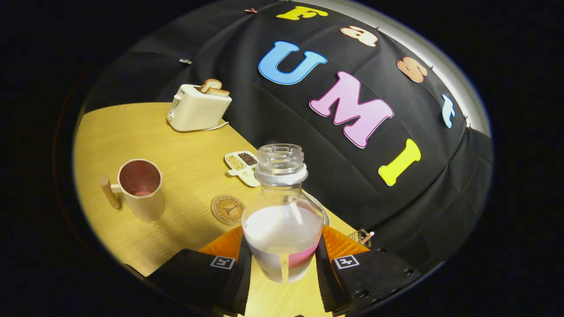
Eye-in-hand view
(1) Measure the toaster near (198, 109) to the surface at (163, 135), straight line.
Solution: 0.156m
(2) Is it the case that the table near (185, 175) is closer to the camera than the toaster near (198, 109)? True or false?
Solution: true
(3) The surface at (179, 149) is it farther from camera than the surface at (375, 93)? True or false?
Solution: false
